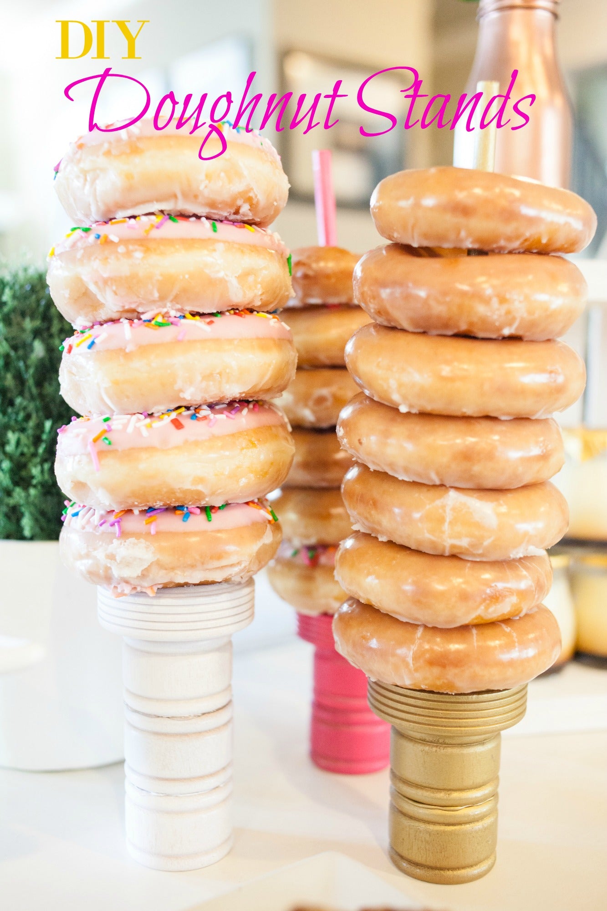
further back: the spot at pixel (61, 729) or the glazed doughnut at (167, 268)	the spot at pixel (61, 729)
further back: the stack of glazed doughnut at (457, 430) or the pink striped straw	the pink striped straw
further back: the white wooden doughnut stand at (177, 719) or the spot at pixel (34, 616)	the spot at pixel (34, 616)
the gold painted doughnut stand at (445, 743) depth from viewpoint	49.1 centimeters
